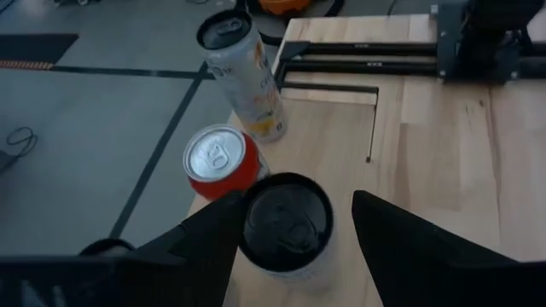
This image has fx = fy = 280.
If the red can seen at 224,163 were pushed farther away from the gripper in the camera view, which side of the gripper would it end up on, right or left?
left

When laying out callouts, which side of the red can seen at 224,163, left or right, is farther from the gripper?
left

